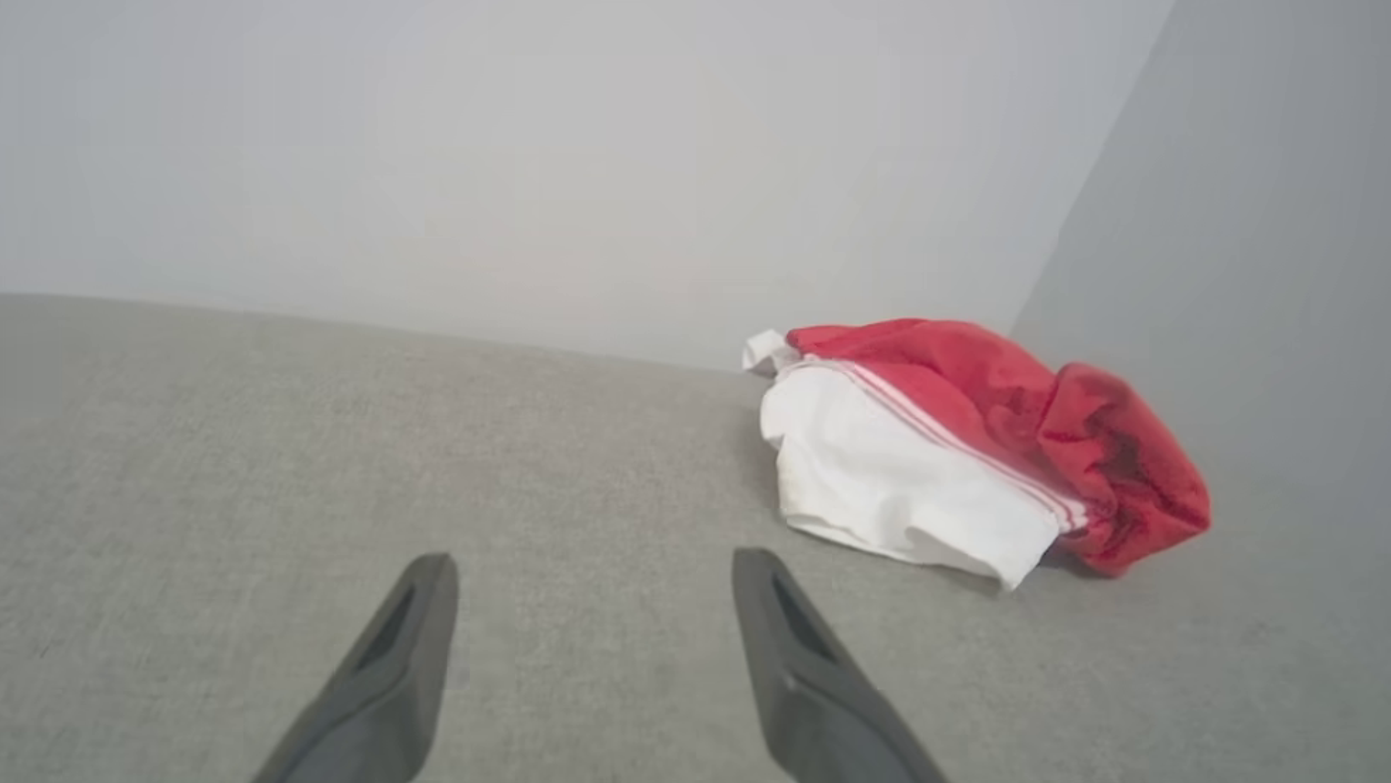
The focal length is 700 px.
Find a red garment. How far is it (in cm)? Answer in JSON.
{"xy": [1067, 426], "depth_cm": 29.3}
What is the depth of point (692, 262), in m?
0.63
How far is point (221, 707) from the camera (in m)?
0.19
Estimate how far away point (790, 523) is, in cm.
29.9
